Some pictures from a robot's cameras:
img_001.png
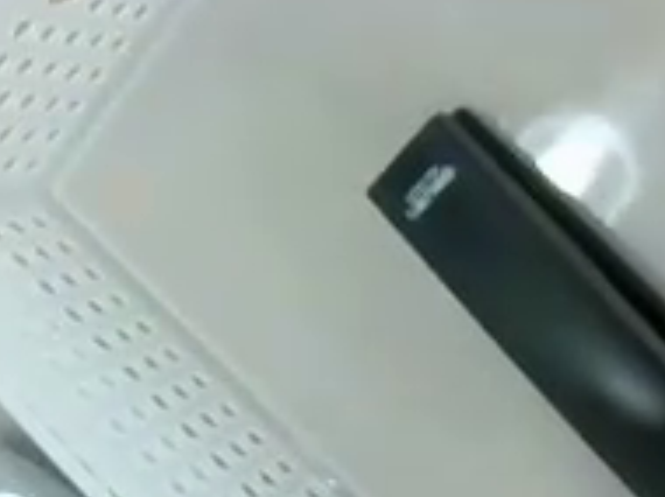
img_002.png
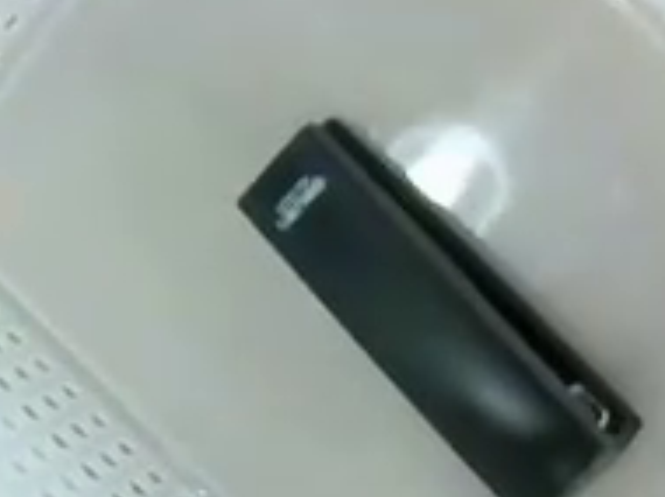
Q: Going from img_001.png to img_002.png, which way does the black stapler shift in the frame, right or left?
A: left
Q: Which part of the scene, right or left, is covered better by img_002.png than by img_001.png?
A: right
